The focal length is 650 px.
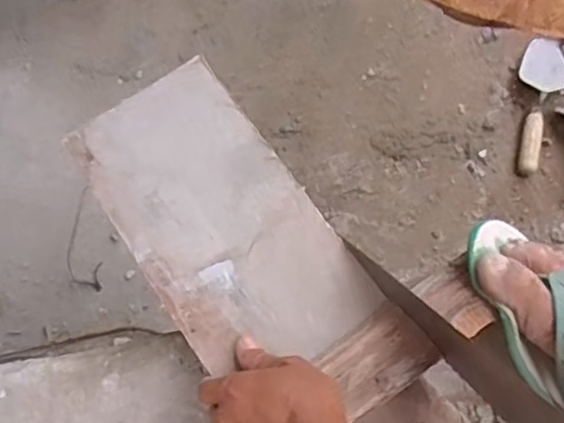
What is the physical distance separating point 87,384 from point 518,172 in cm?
82.4

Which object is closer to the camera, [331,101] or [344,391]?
[344,391]

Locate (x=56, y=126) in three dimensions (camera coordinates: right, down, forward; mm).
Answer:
(-388, -146, 1109)

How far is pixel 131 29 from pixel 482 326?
901mm

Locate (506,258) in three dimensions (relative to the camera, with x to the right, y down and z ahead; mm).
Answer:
(171, 35, 496)

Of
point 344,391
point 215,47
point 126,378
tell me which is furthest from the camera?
point 215,47

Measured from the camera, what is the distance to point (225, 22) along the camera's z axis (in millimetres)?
1172

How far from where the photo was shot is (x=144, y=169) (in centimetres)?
55.6

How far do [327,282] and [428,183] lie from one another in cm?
62.6

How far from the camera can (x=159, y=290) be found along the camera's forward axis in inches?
20.62

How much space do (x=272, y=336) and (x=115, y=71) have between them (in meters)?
0.770

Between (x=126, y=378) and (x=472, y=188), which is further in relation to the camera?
(x=472, y=188)

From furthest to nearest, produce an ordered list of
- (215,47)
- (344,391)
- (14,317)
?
(215,47)
(14,317)
(344,391)

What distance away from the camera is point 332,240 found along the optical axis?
0.541 meters

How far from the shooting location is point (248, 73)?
3.776 feet

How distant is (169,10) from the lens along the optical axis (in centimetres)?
117.6

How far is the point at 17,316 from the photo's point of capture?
1033 mm

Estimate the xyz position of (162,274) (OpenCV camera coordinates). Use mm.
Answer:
(-98, 52, 529)

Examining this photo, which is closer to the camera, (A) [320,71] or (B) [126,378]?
(B) [126,378]

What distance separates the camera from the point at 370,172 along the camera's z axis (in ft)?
3.673

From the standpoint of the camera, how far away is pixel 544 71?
1136 millimetres

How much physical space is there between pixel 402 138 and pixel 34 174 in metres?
0.636

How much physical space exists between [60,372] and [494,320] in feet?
1.207
